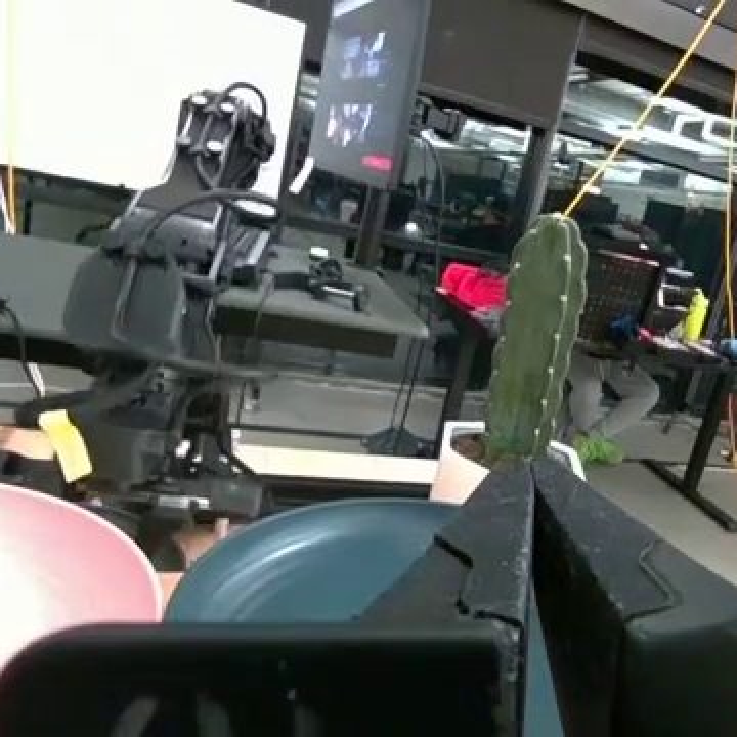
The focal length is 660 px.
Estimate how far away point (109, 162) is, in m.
2.63
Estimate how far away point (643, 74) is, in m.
3.70
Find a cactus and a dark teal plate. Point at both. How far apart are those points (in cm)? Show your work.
Cactus: at (547, 269), depth ≈ 53.8 cm
Dark teal plate: at (301, 570), depth ≈ 29.3 cm
Offset in the image plane ≈ 21.8 cm
Depth offset = 53.8 - 29.3 = 24.5 cm
Distance = √(offset in the image plane² + depth offset²) = √(21.8² + 24.5²) = 32.8 cm
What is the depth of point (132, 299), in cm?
39.0
